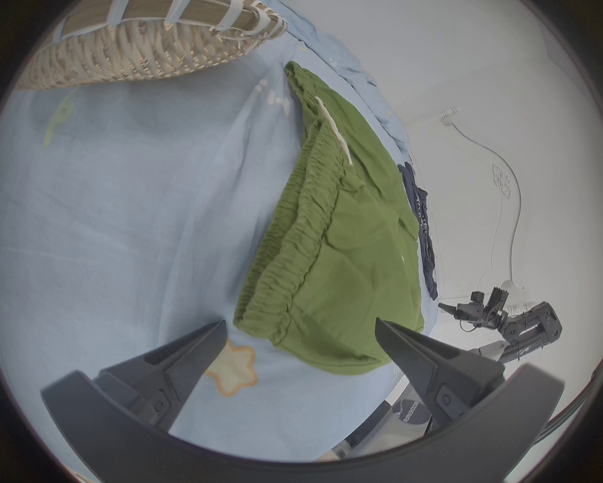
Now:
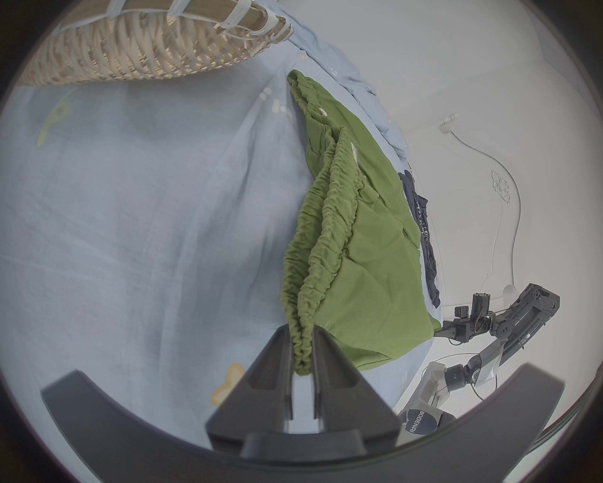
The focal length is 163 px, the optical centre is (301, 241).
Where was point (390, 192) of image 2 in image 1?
[387, 183]
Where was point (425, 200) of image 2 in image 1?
[425, 192]
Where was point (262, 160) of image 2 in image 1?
[256, 150]
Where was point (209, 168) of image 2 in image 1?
[206, 158]
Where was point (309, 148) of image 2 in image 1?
[303, 138]
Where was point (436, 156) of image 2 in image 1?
[438, 148]
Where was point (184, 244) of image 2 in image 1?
[183, 228]
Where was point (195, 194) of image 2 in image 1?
[193, 183]
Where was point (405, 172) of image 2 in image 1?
[405, 164]
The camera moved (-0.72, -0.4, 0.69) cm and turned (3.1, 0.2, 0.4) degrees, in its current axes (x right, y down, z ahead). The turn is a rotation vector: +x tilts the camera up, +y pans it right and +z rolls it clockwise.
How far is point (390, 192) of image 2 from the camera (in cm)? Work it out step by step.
In image 1: (387, 183)
Lens distortion: too large to triangulate
Depth ≈ 25.7 cm
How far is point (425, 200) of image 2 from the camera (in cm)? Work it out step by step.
In image 1: (425, 192)
Lens distortion: too large to triangulate
Depth ≈ 70.4 cm
